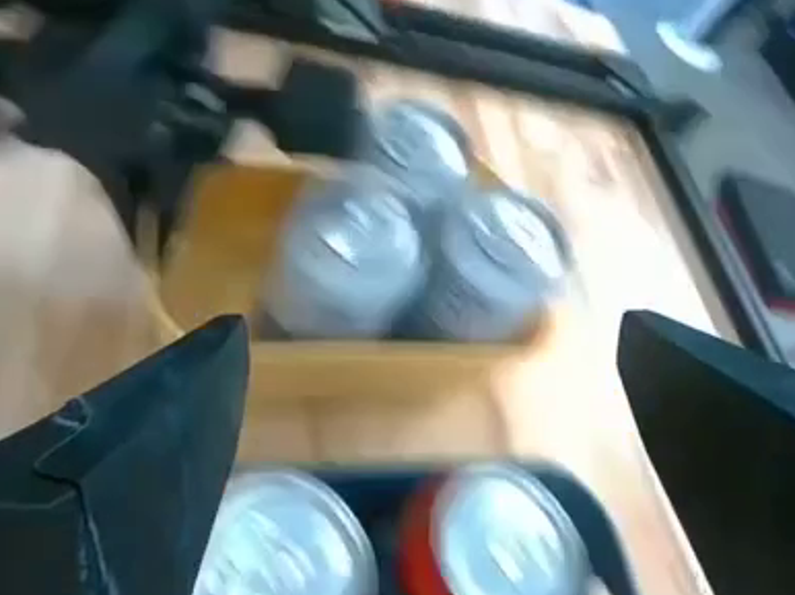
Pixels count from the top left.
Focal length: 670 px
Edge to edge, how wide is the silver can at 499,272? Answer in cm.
The silver can at 499,272 is roughly 5.6 centimetres across.
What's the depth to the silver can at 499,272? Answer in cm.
From the lens, the silver can at 499,272 is about 29.9 centimetres away.
